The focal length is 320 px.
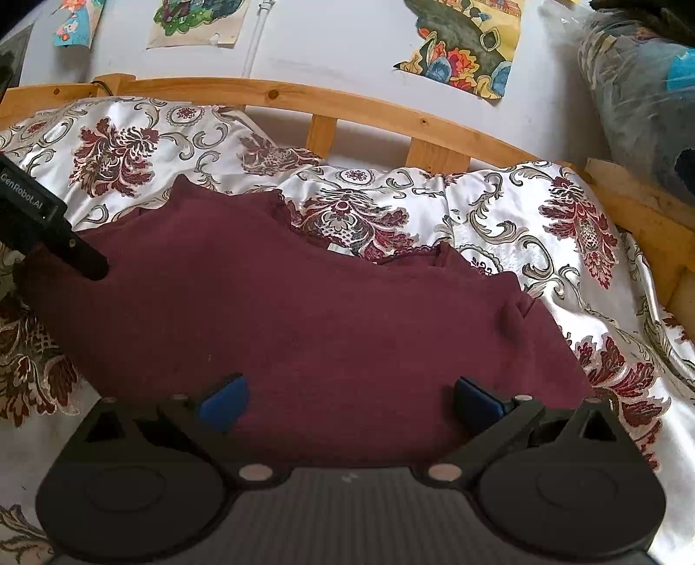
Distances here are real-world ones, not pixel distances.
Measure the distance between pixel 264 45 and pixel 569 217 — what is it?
2.118 ft

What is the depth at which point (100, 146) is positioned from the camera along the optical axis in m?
0.299

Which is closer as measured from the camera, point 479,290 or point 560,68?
point 479,290

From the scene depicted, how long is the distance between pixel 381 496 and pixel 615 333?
12.22 inches

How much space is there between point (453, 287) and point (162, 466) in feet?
0.734

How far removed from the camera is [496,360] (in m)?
0.165

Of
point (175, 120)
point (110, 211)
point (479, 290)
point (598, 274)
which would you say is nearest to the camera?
point (479, 290)

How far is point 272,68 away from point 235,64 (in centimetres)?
8.8

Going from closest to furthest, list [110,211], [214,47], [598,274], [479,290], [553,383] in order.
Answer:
1. [553,383]
2. [479,290]
3. [110,211]
4. [598,274]
5. [214,47]

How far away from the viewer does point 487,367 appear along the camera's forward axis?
158 millimetres

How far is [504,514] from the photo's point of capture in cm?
4.1

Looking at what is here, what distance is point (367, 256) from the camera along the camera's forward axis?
1.064ft

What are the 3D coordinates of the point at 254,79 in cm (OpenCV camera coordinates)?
(-18.2, -41.7, 48.3)

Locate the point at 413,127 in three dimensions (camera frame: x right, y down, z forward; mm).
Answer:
(113, -314, 513)

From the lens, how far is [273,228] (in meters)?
0.254

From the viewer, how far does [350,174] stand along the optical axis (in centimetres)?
48.6

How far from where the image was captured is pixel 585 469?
0.046m

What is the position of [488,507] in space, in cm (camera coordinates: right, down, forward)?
(2.4, 3.5, 4.3)

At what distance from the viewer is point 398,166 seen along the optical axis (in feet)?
1.867

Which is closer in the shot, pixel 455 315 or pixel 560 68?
pixel 455 315

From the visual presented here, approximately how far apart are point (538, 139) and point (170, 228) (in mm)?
709

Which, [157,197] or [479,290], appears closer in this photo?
[479,290]

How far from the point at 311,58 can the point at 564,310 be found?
0.625 metres
